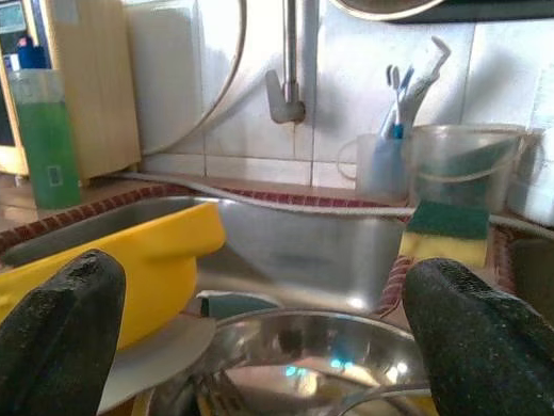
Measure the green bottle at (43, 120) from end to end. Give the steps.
Real size ≈ 16.7 cm
Endpoints: (33, 69), (61, 207)
Size in pixels = √((61 - 33)² + (207 - 69)²) = 141 px
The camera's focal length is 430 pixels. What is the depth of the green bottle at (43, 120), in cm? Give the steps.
Distance from the camera = focal length × real size / size in pixels = 430 × 16.7 / 141 = 50.9 cm
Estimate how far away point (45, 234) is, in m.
0.501
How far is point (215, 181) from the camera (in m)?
0.680
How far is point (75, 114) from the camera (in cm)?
59.3
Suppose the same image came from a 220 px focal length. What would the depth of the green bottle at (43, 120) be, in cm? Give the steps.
Distance from the camera = focal length × real size / size in pixels = 220 × 16.7 / 141 = 26.1 cm
